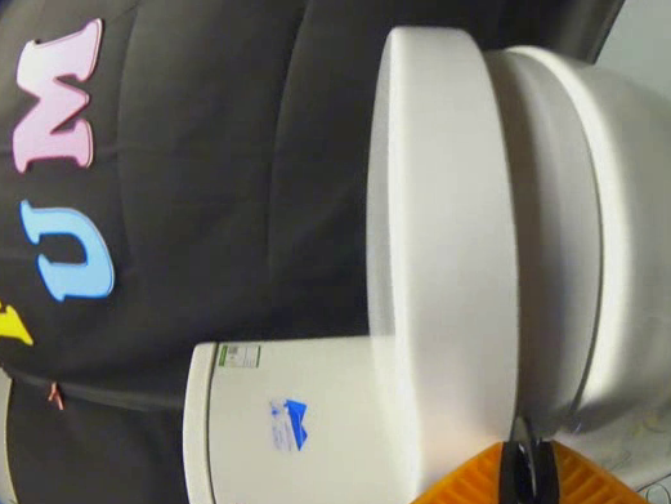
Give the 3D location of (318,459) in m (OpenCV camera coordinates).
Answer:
(-0.045, 0.272, 0.452)

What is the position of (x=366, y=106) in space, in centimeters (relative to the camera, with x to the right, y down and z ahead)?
(3.6, -30.5, 75.0)

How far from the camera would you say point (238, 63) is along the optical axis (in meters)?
0.690

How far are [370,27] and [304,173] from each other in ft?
1.108

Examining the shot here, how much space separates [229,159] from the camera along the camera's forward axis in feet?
2.670

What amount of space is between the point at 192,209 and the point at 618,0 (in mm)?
990

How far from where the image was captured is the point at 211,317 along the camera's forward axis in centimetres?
108.6

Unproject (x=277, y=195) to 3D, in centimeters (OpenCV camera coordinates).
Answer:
(-12.7, -13.0, 86.9)

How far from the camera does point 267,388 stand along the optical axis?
545mm

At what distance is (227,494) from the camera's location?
1.430ft

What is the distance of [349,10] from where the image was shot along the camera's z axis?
2.067ft

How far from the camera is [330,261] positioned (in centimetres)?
98.3

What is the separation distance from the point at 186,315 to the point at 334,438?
731 millimetres

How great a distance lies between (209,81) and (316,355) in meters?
0.574

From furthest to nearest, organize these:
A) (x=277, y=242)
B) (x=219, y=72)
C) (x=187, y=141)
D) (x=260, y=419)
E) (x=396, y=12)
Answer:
(x=277, y=242) → (x=187, y=141) → (x=219, y=72) → (x=396, y=12) → (x=260, y=419)

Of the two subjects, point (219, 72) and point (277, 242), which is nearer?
point (219, 72)

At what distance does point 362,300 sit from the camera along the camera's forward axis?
108.0 cm

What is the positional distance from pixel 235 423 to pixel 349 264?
1.834ft

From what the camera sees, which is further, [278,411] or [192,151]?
[192,151]

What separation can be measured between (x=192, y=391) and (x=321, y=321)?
58.4cm

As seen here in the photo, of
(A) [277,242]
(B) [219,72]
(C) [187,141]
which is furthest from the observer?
(A) [277,242]

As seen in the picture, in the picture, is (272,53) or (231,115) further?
(231,115)

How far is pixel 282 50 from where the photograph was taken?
67.8 centimetres
